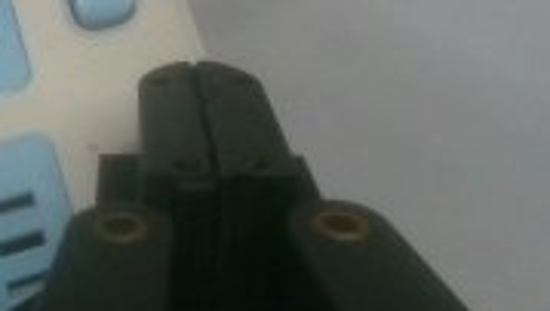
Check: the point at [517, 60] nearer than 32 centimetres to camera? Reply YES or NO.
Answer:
YES
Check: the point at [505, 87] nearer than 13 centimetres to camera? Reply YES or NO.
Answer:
NO
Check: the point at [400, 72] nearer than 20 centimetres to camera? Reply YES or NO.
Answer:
YES
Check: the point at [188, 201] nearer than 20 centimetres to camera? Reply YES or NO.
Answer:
YES
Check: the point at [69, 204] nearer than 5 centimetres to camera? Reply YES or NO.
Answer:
NO
